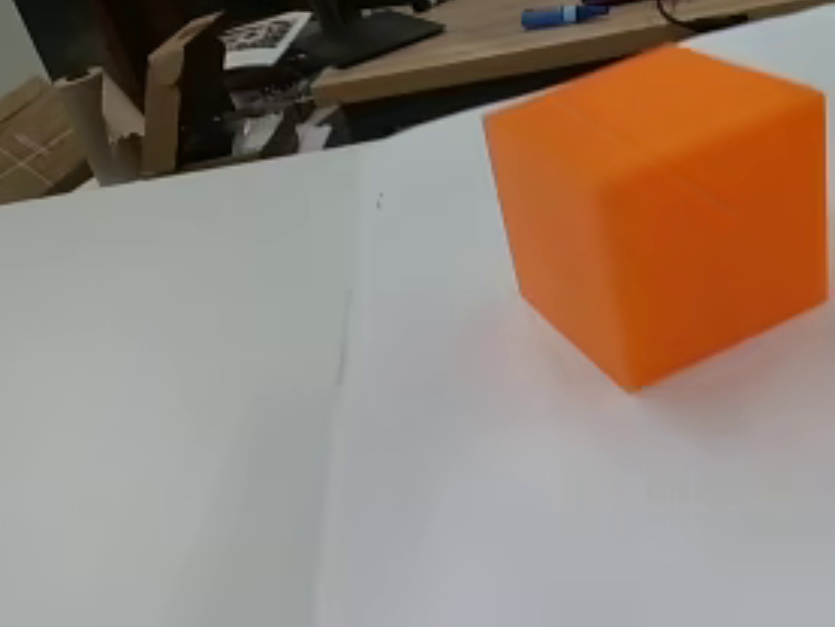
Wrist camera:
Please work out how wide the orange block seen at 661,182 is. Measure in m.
0.071
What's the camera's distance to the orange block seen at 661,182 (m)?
0.166
